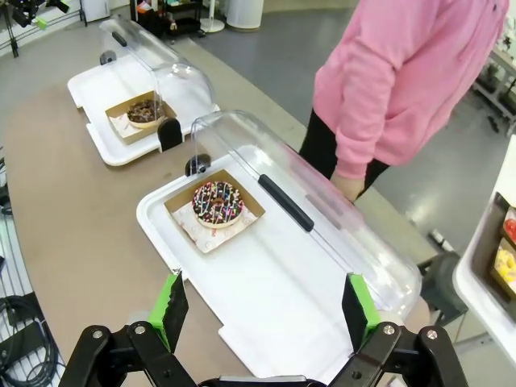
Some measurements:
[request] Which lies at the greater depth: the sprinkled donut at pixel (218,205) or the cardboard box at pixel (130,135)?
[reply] cardboard box
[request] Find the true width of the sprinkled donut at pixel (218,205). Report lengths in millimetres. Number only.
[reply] 90
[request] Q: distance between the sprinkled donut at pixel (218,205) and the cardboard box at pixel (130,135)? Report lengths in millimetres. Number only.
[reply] 280
